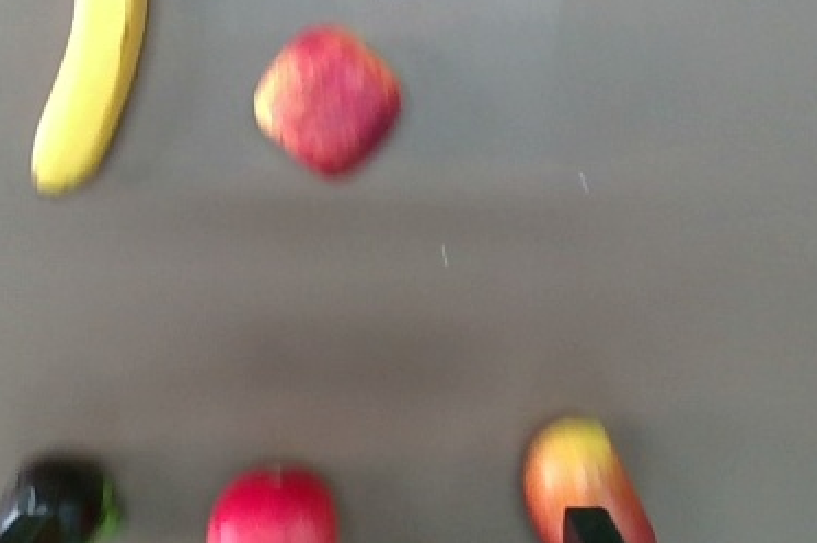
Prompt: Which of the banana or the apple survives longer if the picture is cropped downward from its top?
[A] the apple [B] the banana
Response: [A]

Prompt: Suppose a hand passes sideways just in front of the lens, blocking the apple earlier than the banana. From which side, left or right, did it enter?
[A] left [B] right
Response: [B]

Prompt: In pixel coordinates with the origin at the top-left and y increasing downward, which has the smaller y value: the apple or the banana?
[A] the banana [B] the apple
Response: [A]

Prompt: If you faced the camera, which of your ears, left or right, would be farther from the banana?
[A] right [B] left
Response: [B]

